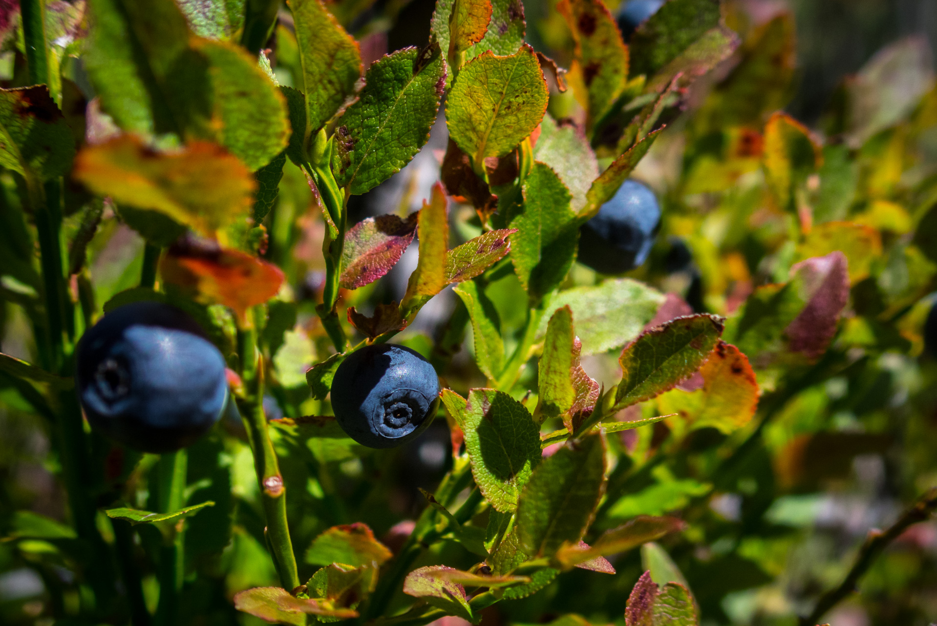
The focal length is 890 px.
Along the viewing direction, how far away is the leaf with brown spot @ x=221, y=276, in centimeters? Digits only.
5.1
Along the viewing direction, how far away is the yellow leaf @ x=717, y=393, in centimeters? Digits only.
7.8
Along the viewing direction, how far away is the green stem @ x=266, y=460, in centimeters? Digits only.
6.3
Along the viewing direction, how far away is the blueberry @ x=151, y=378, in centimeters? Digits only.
5.6
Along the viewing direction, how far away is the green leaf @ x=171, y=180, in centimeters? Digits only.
4.7
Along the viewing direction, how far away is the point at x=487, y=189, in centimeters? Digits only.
7.3
